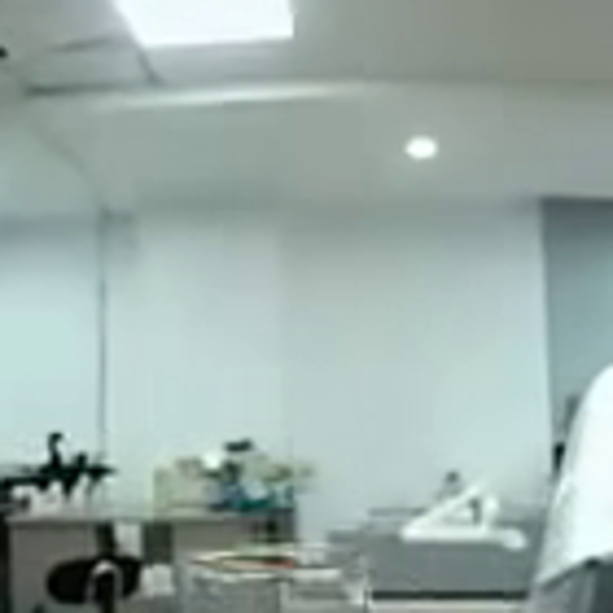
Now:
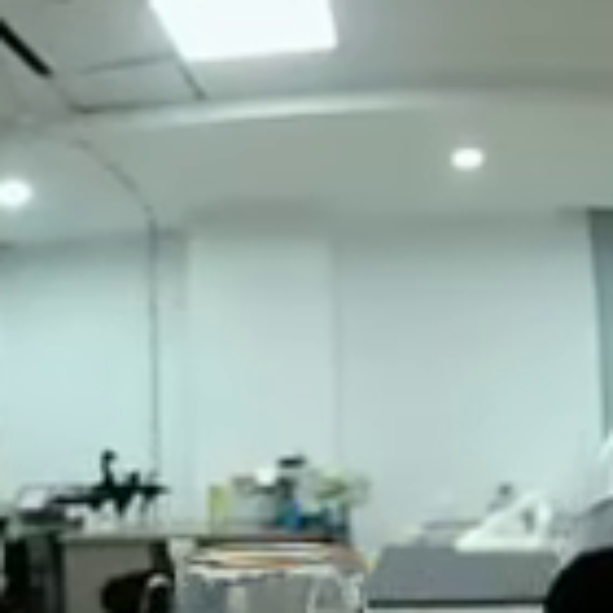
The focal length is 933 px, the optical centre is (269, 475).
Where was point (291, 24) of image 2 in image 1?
[248, 12]
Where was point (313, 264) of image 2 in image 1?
[263, 248]
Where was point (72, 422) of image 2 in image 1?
[19, 402]
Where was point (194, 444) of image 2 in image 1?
[141, 426]
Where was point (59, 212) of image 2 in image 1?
[9, 193]
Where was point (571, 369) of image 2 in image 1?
[519, 358]
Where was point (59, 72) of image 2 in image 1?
[13, 54]
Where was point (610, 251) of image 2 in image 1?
[561, 240]
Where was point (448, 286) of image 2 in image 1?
[398, 273]
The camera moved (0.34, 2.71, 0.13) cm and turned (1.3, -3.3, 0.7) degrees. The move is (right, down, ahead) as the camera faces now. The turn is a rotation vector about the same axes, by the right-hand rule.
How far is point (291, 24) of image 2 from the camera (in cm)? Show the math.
In image 1: (248, 12)
Lens distortion: too large to triangulate
Estimated depth ≈ 308.7 cm
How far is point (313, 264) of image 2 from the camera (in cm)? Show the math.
In image 1: (263, 248)
Lens distortion: small
Corrected for the turn = (263, 248) rotated by (-1.3, 3.3, -0.7) degrees = (314, 270)
Parallax in y = 270 - 264 = 6 px, too small to triangulate
Estimated depth ≈ 517.2 cm
